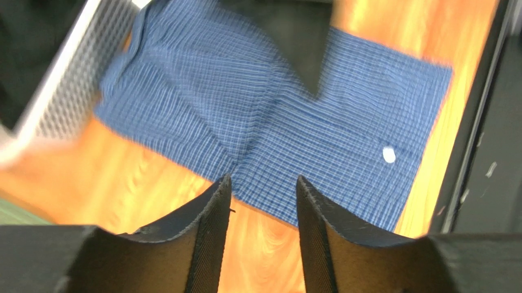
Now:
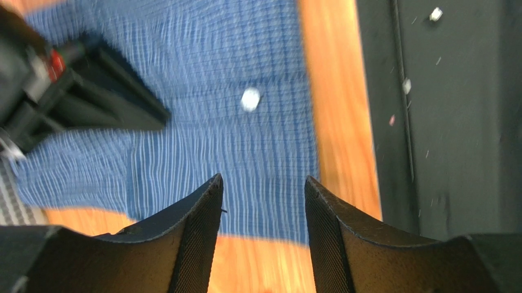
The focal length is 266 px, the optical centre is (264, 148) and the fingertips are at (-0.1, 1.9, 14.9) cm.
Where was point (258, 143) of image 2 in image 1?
[377, 182]
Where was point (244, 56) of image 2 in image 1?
[399, 129]
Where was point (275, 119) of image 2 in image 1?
[397, 175]
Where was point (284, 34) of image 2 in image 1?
[428, 132]
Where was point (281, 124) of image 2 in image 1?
[398, 180]
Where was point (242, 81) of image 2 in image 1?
[389, 142]
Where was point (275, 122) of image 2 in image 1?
[396, 177]
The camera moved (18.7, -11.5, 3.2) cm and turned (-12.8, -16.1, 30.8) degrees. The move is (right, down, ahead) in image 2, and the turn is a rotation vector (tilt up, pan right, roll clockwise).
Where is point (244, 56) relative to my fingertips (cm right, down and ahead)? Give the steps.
Match in image 1: (399, 129)
Lens distortion: small
With the camera's turn undone = (399, 129) rotated by (12.8, 16.1, -30.8) degrees = (467, -53)
Shift in x = 467 - 244 = 223 px
Pixels from centre = 467 - 264 = 203 px
Depth = (focal length * move right - pixels from centre * move ahead) / shift = (266 * 18.7 - 203 * 3.2) / 223 = (4974.2 - 649.6) / 223 = 4324.6 / 223 = 19.4 cm
Right of the camera = (x - centre x) * depth / focal length = (244 - 264) * 19.4 / 266 = -1.5 cm
Down from the camera = (y - centre y) * depth / focal length = (56 - 148) * 19.4 / 266 = -6.7 cm
From the fingertips = (right, down, depth) - fingertips = (-1.5, -6.7, 19.4) - (-0.1, 1.9, 14.9) = (-1.4, -8.6, 4.5) cm
Between the fingers? no
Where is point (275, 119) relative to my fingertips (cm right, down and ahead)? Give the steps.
Match in image 1: (397, 175)
Lens distortion: small
With the camera's turn undone = (397, 175) rotated by (12.8, 16.1, -30.8) degrees = (489, 3)
Shift in x = 489 - 275 = 214 px
Pixels from centre = 489 - 264 = 225 px
Depth = (focal length * move right - pixels from centre * move ahead) / shift = (266 * 18.7 - 225 * 3.2) / 214 = (4974.2 - 720) / 214 = 4254.2 / 214 = 19.9 cm
Right of the camera = (x - centre x) * depth / focal length = (275 - 264) * 19.9 / 266 = 0.8 cm
Down from the camera = (y - centre y) * depth / focal length = (119 - 148) * 19.9 / 266 = -2.2 cm
From the fingertips = (right, down, depth) - fingertips = (0.8, -2.2, 19.9) - (-0.1, 1.9, 14.9) = (0.9, -4.1, 5.0) cm
Between the fingers? no
